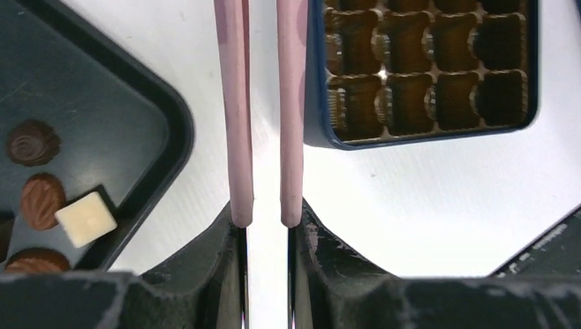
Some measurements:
Which would the camera see as farther away: the spot at 413,121 or the spot at 231,222?
The spot at 413,121
Which would the camera see as farther away: the spot at 312,234 or the spot at 265,274?
The spot at 265,274
Which would the camera see as farther away: the spot at 546,251 or the spot at 350,270?
The spot at 546,251
How far away does the spot at 328,246 sit from the point where this was shot (inches)?
3.7 inches
Distance between the spot at 328,246 and the spot at 265,274 please
Use inches.
8.5 inches
